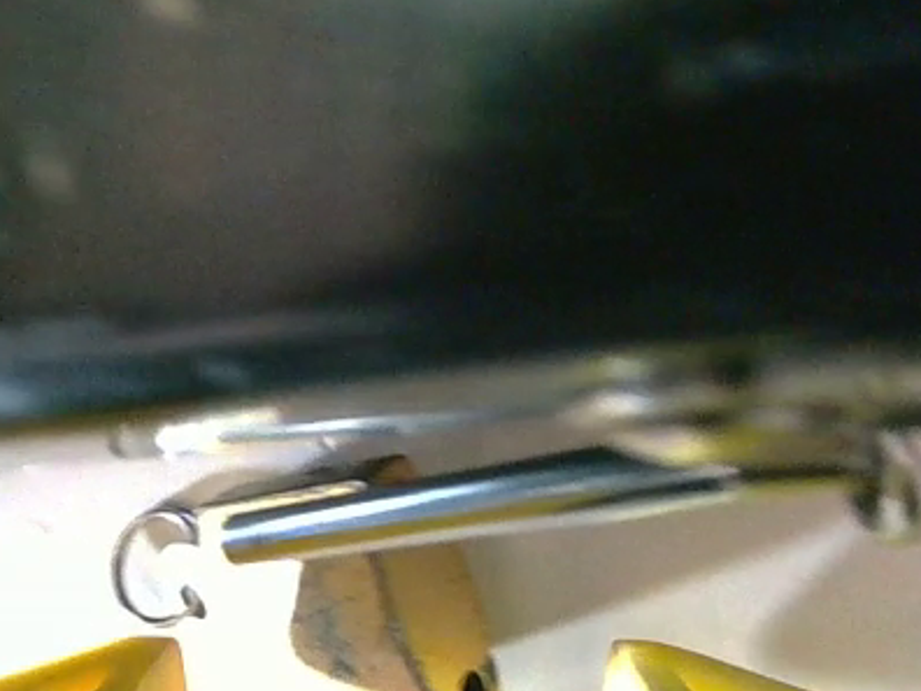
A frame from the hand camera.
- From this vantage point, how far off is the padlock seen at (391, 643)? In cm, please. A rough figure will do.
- 10 cm
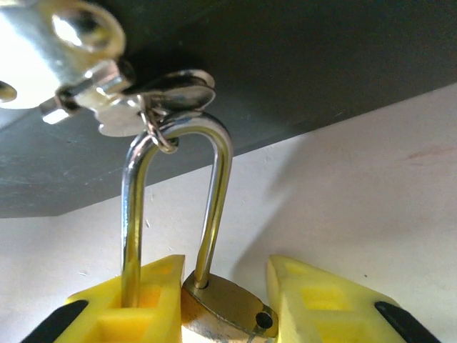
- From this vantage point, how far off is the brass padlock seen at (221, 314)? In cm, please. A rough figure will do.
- 8 cm
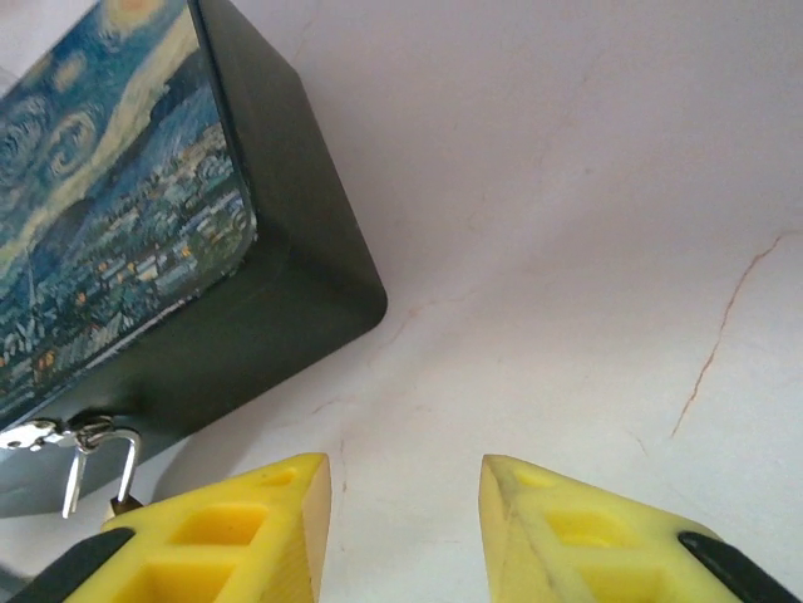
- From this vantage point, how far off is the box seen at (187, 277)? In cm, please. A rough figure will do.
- 15 cm
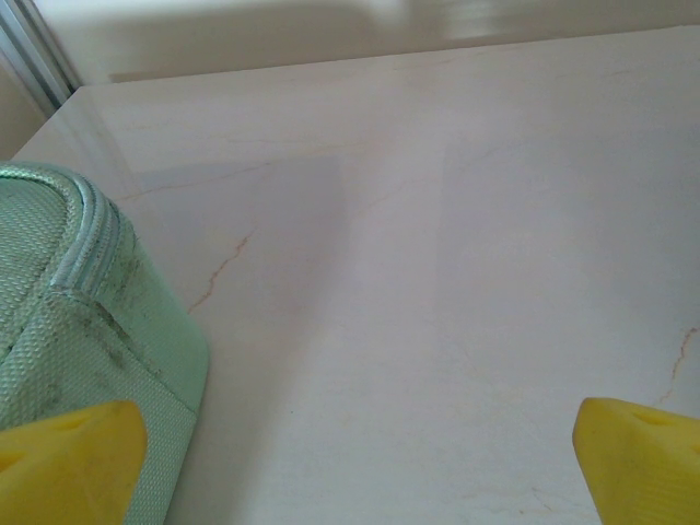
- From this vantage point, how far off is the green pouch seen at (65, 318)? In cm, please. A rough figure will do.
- 11 cm
